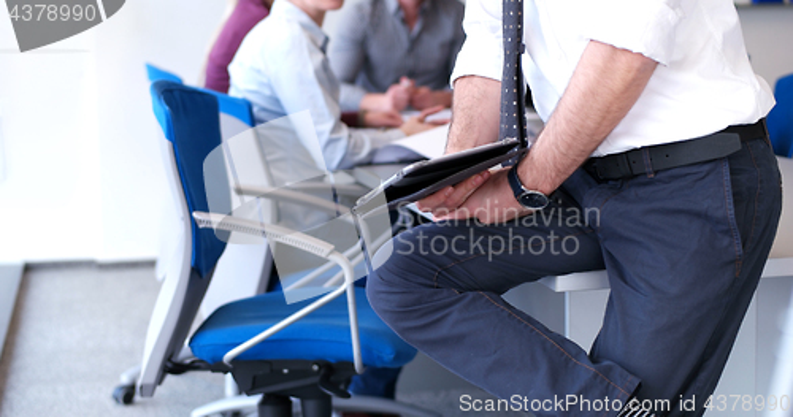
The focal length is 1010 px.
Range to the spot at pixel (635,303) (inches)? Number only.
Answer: 62.9
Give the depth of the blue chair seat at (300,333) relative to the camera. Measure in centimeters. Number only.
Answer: 195.5
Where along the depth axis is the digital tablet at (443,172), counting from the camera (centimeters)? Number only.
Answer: 155.6
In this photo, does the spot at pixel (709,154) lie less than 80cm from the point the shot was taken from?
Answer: no
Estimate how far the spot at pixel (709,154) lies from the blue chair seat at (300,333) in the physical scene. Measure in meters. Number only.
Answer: 0.840
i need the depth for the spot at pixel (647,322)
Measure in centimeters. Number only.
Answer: 158.3
